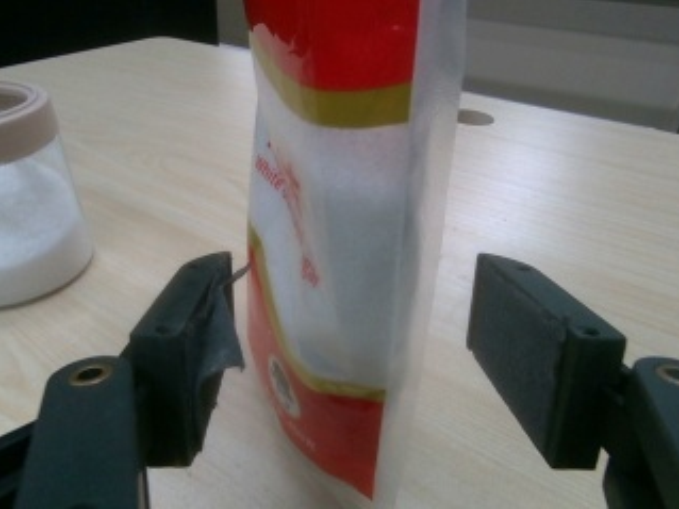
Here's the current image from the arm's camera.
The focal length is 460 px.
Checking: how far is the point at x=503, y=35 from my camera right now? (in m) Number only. 1.37
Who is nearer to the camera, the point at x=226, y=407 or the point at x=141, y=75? point at x=226, y=407
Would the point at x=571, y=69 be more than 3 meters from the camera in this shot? No.
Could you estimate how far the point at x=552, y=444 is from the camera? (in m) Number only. 0.08
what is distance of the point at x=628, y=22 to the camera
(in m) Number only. 1.23
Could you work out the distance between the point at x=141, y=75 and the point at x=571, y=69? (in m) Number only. 1.23
